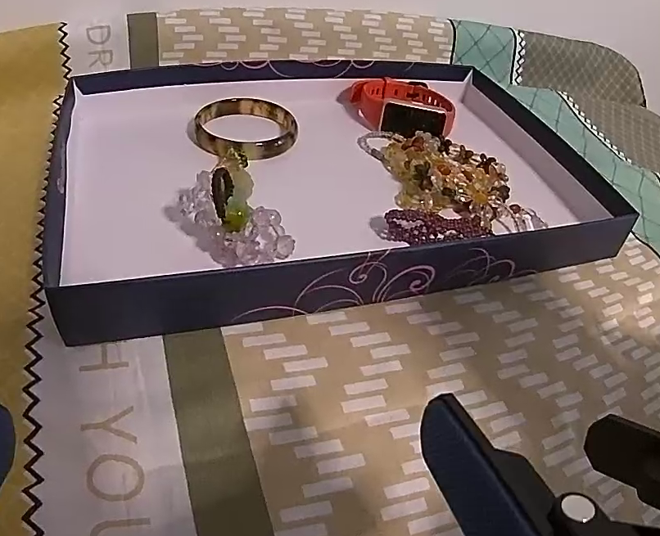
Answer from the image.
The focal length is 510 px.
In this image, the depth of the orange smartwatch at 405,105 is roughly 301 mm.
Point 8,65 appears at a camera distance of 294 mm.
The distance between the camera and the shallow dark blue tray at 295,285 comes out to 184 mm.
